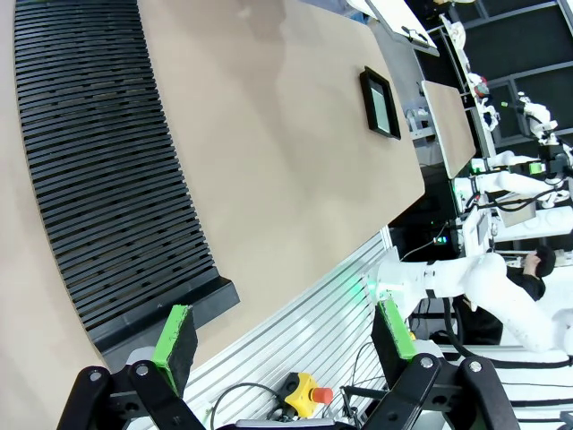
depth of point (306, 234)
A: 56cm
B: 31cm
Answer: A
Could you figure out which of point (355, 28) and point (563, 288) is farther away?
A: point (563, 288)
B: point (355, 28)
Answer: A
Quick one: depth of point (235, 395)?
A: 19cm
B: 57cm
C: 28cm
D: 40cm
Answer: B
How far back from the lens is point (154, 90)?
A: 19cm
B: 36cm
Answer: B
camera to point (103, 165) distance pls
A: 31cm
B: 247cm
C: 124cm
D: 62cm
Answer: A
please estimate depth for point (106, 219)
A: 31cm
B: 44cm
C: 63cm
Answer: A
